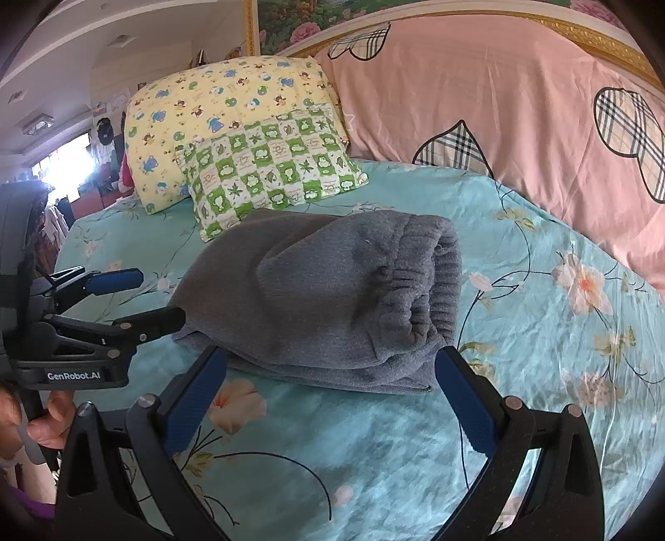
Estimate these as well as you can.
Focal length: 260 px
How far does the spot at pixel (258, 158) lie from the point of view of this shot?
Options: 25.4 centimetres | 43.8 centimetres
43.8 centimetres
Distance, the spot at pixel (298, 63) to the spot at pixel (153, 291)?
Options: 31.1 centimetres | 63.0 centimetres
63.0 centimetres
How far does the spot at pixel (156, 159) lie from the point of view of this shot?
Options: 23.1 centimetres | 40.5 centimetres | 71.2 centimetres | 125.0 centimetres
40.5 centimetres
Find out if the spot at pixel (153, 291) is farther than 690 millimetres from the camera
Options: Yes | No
No
